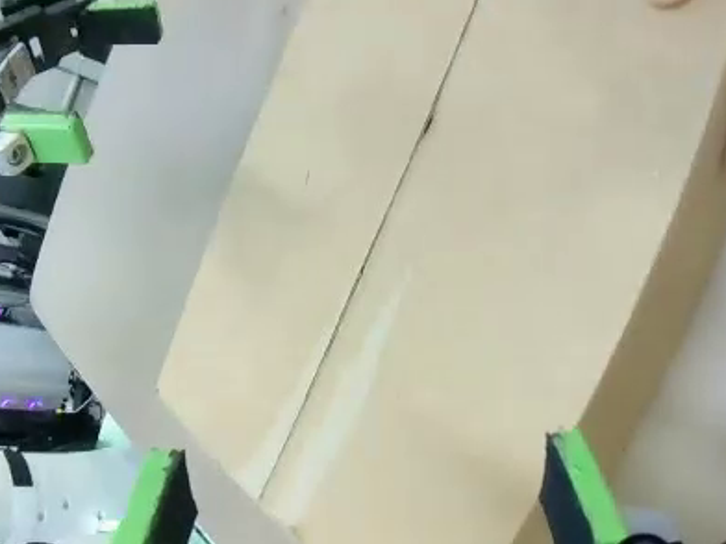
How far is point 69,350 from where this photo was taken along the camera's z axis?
70.3 centimetres

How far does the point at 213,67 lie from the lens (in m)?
0.608

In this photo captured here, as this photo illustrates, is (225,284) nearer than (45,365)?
Yes

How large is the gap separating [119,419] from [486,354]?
0.463m

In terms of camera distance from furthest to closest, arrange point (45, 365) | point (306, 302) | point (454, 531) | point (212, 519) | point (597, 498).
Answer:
point (45, 365) > point (212, 519) > point (306, 302) > point (454, 531) > point (597, 498)

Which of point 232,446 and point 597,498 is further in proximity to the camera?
point 232,446

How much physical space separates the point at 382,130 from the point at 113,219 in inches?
17.89

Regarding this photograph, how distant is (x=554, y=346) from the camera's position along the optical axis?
25.4cm

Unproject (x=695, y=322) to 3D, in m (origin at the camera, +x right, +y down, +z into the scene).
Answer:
(0.165, 0.025, 0.306)

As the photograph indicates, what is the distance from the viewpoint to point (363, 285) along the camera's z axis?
317 mm

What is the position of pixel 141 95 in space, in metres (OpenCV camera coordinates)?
(-0.241, -0.194, 0.691)

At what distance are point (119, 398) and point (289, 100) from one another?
388 mm

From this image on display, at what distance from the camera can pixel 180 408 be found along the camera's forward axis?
0.398 m

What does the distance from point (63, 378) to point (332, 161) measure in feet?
7.325

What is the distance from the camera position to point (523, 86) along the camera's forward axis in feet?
0.909

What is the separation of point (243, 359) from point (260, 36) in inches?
13.12

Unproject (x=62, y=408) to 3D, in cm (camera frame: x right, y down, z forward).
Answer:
(-108.3, 49.5, 222.8)

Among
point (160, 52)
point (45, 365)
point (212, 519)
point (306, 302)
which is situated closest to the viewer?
point (306, 302)

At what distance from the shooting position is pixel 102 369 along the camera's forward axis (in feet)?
2.133

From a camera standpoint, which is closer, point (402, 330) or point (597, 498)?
point (597, 498)

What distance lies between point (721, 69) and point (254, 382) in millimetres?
273

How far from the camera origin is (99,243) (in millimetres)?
693

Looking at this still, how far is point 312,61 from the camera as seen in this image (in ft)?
1.191
